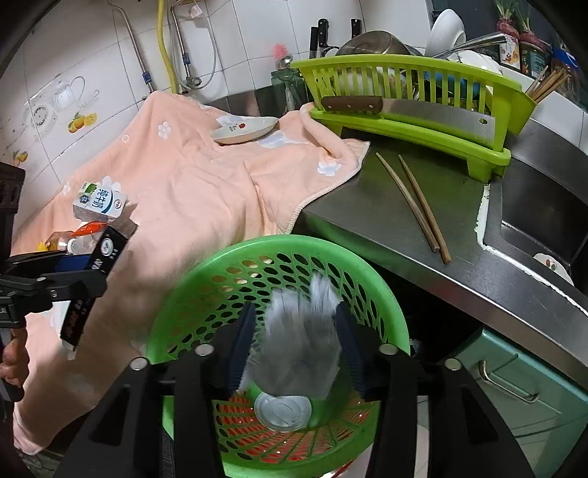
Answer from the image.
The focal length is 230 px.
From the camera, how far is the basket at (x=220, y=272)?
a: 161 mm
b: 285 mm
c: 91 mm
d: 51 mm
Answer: b
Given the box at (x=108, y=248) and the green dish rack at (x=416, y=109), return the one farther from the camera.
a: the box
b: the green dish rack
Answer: b
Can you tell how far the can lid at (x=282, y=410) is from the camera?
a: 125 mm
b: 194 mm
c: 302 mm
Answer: c
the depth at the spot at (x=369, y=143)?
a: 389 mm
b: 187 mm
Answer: a
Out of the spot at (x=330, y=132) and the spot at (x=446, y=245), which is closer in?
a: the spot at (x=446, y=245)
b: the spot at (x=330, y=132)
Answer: a
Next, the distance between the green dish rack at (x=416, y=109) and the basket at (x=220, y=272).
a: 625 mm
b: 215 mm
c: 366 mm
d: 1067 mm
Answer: c
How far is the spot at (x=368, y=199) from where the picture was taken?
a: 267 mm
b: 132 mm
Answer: a
